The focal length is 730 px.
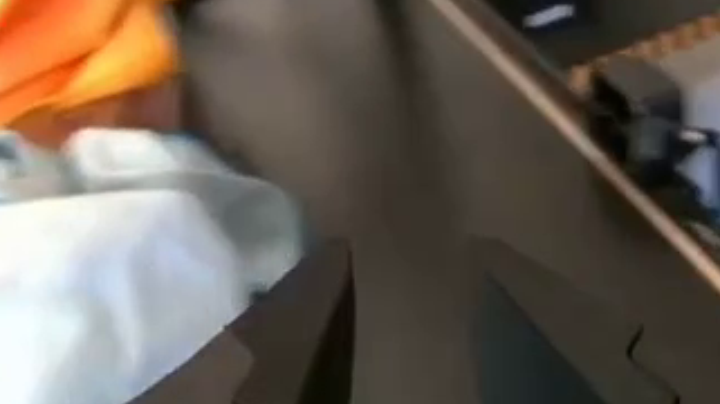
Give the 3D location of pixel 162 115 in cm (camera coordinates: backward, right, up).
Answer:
(-43.4, -12.0, 5.3)

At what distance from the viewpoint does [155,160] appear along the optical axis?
310mm

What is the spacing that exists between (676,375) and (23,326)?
203 mm

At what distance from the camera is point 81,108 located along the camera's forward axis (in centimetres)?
39.6

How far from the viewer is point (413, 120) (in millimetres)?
444

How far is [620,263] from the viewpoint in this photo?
32.9 cm

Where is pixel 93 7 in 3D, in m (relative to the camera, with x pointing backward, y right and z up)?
(-0.406, -0.154, 0.112)

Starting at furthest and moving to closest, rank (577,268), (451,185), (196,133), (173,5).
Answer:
1. (173,5)
2. (196,133)
3. (451,185)
4. (577,268)

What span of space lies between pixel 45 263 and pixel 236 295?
6.1 cm

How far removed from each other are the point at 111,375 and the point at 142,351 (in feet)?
0.037

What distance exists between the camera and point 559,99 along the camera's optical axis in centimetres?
42.7

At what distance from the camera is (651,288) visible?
0.314 metres

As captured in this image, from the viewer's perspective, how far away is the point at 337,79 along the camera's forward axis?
496 millimetres

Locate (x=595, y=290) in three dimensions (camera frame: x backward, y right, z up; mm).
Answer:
(-320, 101, -38)

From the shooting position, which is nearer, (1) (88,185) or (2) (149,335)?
(2) (149,335)

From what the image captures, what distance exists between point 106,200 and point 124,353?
0.177 ft

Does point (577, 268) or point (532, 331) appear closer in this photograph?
point (532, 331)

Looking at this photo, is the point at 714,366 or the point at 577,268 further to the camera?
the point at 577,268

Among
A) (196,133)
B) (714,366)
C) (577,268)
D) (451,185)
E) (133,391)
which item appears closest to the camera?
(133,391)

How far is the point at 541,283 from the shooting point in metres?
0.089

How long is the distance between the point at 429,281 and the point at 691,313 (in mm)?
112

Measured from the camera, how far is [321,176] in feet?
1.385

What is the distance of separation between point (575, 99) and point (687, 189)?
99 mm
